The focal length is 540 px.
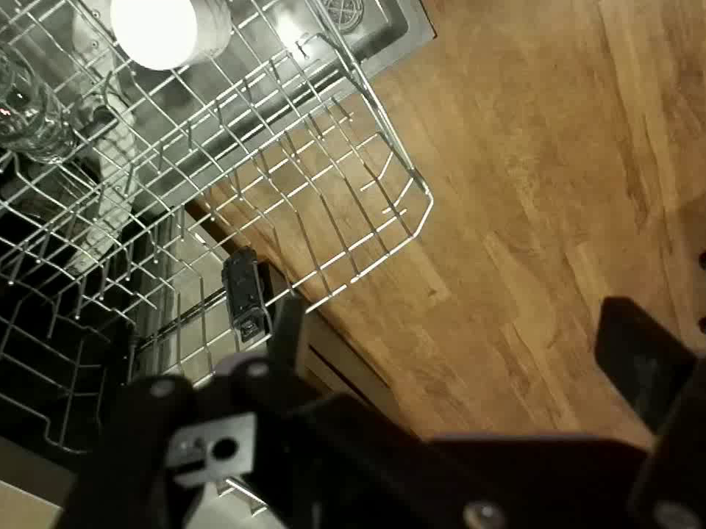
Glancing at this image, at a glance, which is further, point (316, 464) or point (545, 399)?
point (545, 399)

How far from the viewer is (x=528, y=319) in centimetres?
188.7

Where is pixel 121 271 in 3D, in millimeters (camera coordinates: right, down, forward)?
(-322, 10, 752)

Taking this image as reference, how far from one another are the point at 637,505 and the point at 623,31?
153.8 cm

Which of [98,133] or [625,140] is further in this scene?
[625,140]

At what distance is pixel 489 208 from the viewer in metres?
1.571

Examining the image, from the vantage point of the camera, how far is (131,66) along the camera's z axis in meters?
0.610

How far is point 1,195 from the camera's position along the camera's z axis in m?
0.619

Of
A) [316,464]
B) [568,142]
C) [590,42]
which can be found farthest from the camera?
[568,142]

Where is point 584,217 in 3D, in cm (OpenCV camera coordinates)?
(71.4, -14.7, 166.4)

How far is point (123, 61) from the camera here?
1.958ft

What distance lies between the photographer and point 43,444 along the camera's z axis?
62.5cm

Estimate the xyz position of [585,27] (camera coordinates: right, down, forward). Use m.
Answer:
(0.562, -0.575, 1.306)

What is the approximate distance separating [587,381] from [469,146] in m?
1.256

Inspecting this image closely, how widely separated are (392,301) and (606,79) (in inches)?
34.06

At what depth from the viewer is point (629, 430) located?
2.488m

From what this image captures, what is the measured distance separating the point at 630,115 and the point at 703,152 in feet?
1.070

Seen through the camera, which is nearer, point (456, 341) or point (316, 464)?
point (316, 464)

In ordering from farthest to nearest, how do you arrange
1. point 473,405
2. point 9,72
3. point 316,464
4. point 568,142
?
1. point 473,405
2. point 568,142
3. point 9,72
4. point 316,464

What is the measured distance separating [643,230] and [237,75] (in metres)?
1.539

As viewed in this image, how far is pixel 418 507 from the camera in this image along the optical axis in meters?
0.071

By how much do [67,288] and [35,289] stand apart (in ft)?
0.126

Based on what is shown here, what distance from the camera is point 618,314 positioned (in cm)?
14.8
